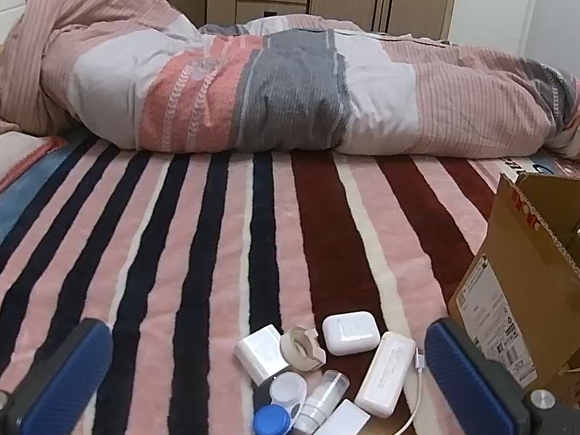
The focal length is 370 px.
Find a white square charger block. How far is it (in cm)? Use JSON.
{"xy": [260, 351], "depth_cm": 30.8}
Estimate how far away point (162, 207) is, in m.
0.505
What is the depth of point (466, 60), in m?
0.794
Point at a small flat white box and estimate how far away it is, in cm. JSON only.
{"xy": [339, 428], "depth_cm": 25.8}
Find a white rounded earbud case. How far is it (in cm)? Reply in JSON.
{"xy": [351, 334], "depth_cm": 33.1}
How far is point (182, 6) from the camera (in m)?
1.847
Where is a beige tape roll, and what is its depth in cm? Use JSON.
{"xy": [301, 348], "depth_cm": 31.1}
